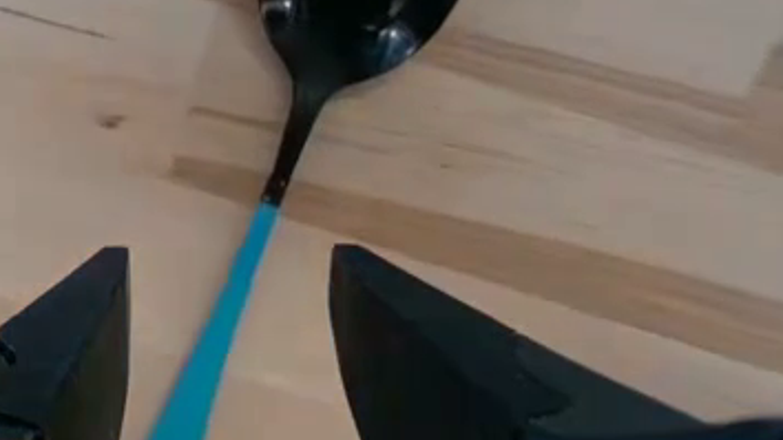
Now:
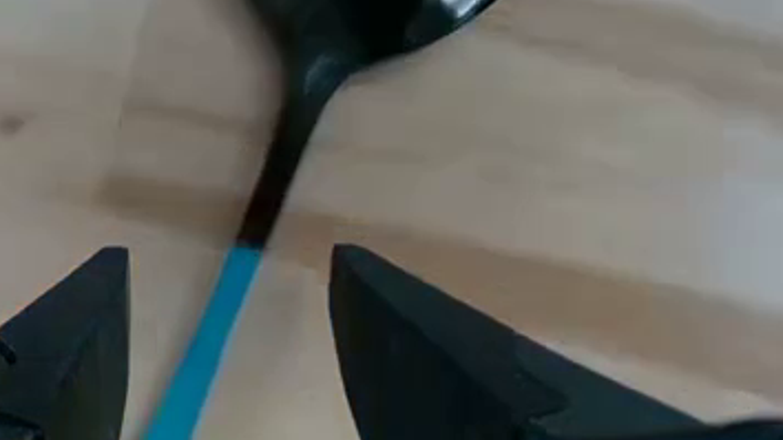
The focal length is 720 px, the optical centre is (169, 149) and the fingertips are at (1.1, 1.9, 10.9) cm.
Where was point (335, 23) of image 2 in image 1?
[325, 58]
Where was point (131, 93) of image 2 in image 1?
[193, 103]
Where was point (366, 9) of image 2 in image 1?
[345, 49]
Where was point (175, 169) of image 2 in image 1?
[219, 154]
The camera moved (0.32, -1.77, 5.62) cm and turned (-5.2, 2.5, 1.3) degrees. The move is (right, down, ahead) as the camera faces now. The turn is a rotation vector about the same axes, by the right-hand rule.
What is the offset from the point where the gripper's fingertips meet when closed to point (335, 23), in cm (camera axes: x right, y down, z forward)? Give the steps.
Match in image 1: (325, 58)
Lens distortion: small
Without the rotation = (325, 58) rotated by (5.2, -2.5, -1.3) degrees = (292, -11)
Parallax in x = 292 - 335 = -43 px
Pixels from centre = 292 - 169 = 123 px
Depth = (focal length * move right - pixels from centre * move ahead) / parallax = (720 * 0.32 - 123 * 5.62) / (-43) = (230.4 - 691.26) / (-43) = -460.86 / (-43) = 10.7 cm
Right of the camera = (x - centre x) * depth / focal length = (335 - 169) * 10.7 / 720 = 2.5 cm
Down from the camera = (y - centre y) * depth / focal length = (23 - 149) * 10.7 / 720 = -1.9 cm
Offset = (right, down, depth) - fingertips = (2.5, -1.9, 10.7) - (1.1, 1.9, 10.9) = (1.4, -3.8, -0.2) cm
Would closing now pinch that exact spot? no
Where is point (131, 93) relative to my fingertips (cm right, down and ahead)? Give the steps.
Match in image 1: (193, 103)
Lens distortion: small
Without the rotation = (193, 103) rotated by (5.2, -2.5, -1.3) degrees = (160, 37)
Parallax in y = 37 - 93 = -56 px
Pixels from centre = 37 - 149 = -112 px
Depth = (focal length * move down - pixels from centre * move ahead) / parallax = (720 * (-1.77) - (-112) * 5.62) / (-56) = (-1274.4 - (-629.44)) / (-56) = -644.96 / (-56) = 11.5 cm
Right of the camera = (x - centre x) * depth / focal length = (131 - 169) * 11.5 / 720 = -0.6 cm
Down from the camera = (y - centre y) * depth / focal length = (93 - 149) * 11.5 / 720 = -0.9 cm
Offset = (right, down, depth) - fingertips = (-0.6, -0.9, 11.5) - (1.1, 1.9, 10.9) = (-1.7, -2.8, 0.6) cm
Would closing now pinch that exact spot? no
